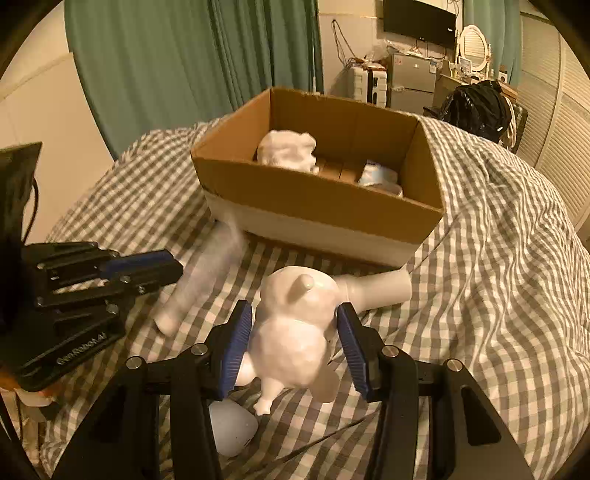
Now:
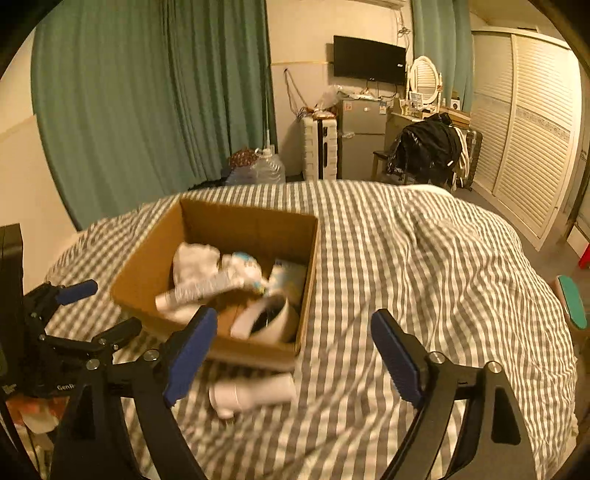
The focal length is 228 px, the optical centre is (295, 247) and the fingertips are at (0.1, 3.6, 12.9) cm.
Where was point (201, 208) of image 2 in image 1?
[296, 99]
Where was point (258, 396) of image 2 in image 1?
[371, 293]
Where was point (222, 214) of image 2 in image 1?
[319, 106]
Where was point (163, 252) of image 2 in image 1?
[250, 135]
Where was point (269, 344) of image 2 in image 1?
[412, 202]
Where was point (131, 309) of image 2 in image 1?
[225, 169]
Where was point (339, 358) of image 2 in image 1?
[446, 258]
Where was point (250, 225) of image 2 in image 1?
[347, 121]
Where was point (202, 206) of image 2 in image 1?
[297, 96]
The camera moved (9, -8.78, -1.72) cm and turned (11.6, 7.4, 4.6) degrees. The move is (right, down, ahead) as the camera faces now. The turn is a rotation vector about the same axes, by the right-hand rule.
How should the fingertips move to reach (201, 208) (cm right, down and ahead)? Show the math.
In image 1: (296, 99)
Lens distortion: too large to triangulate
Depth ≈ 31.8 cm
Right of the camera ≈ -14.1 cm
Down from the camera ≈ -5.7 cm
Offset = (right, down, depth) - fingertips = (-14.1, -5.7, 31.8) - (0.1, 3.6, 12.9) = (-14.2, -9.3, 18.9) cm
Between the fingers? no
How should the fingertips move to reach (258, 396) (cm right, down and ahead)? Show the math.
In image 1: (371, 293)
Lens distortion: too large to triangulate
Depth ≈ 20.8 cm
Right of the camera ≈ -4.1 cm
Down from the camera ≈ 16.3 cm
Offset = (right, down, depth) - fingertips = (-4.1, 16.3, 20.8) - (0.1, 3.6, 12.9) = (-4.2, 12.7, 7.9) cm
Between the fingers? no
